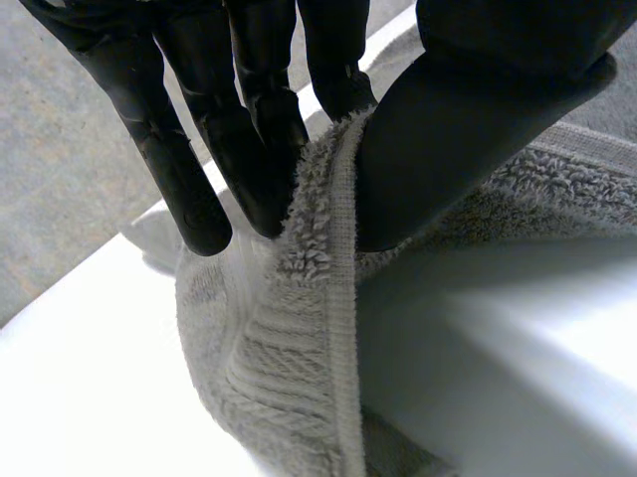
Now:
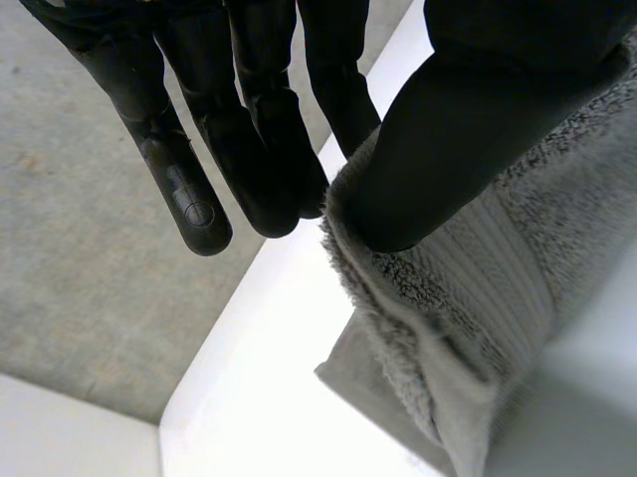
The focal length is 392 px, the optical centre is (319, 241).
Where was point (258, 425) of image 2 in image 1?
[87, 374]
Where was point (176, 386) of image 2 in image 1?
[35, 297]
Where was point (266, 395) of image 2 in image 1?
[115, 338]
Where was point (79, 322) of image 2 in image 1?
out of view
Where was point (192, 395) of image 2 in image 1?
[43, 312]
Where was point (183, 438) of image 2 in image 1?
[4, 361]
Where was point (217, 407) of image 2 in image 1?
[58, 336]
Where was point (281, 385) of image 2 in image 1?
[137, 332]
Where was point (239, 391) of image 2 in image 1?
[90, 324]
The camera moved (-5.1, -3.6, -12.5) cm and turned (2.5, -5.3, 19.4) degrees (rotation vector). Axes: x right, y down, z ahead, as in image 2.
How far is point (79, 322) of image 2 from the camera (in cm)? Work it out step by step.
In image 1: out of view, so can't triangulate
Depth by eye ≈ 68.0 cm
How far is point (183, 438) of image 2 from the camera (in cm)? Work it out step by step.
In image 1: (4, 361)
Lens distortion: small
With the camera's turn undone = (4, 361) rotated by (-2.5, 5.3, -19.4) degrees = (110, 460)
Shift in x = 110 - 183 = -73 px
Pixels from centre = 110 - 319 = -209 px
Depth = (focal length · move right - pixels from centre · move ahead) / shift = (392 · (-5.1) - (-209) · (-12.5)) / (-73) = (-1999.2 - 2612.5) / (-73) = -4611.7 / (-73) = 63.2 cm
